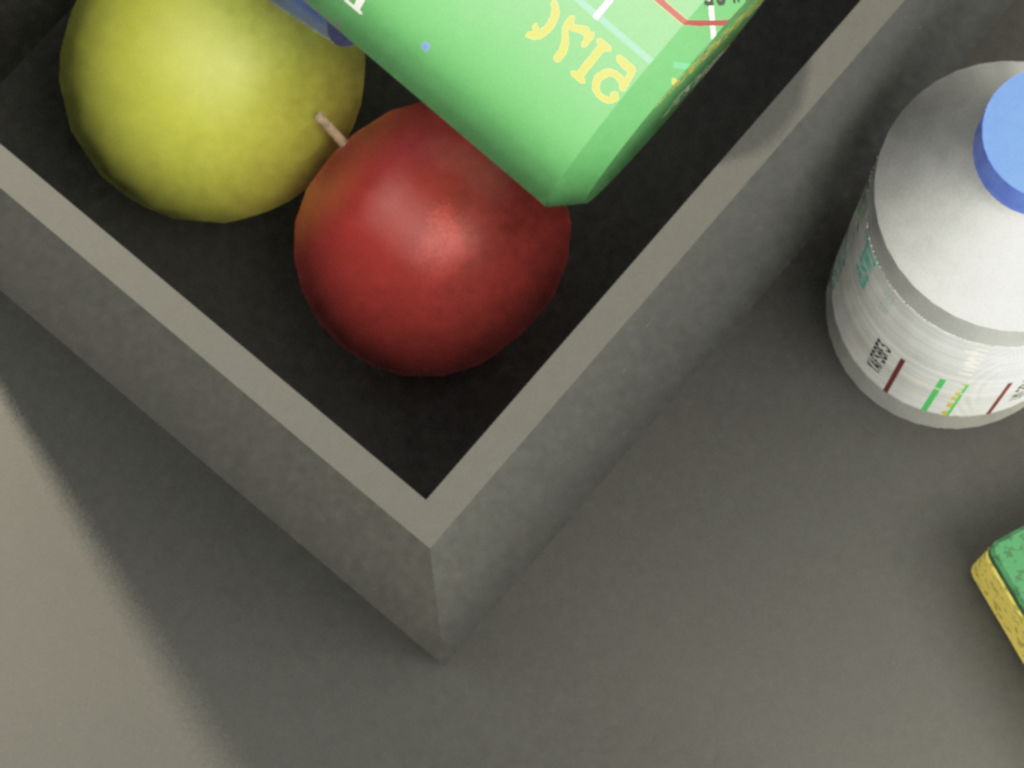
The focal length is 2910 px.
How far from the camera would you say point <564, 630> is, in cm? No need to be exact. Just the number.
75
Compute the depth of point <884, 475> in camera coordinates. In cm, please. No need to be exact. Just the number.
76
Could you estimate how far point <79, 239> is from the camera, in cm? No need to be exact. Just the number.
60
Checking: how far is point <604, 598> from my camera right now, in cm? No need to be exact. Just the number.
75
